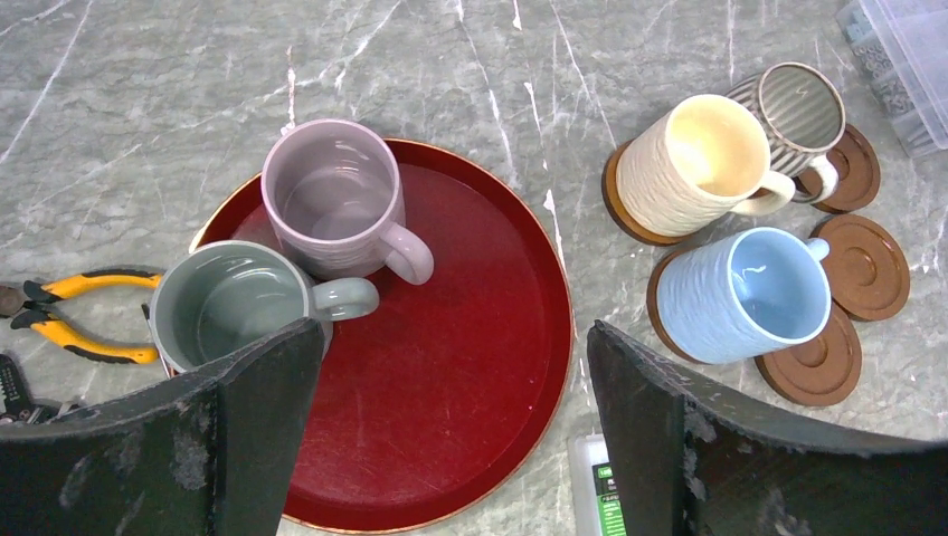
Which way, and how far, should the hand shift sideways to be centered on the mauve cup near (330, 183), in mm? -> 114 mm to the left.
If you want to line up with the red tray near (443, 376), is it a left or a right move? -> Left.
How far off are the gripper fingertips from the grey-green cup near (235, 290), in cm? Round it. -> Around 27 cm.
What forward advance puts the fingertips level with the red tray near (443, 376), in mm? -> Around 98 mm.
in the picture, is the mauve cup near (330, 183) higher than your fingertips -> Yes.
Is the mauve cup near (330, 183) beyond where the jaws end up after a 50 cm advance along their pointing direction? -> No.
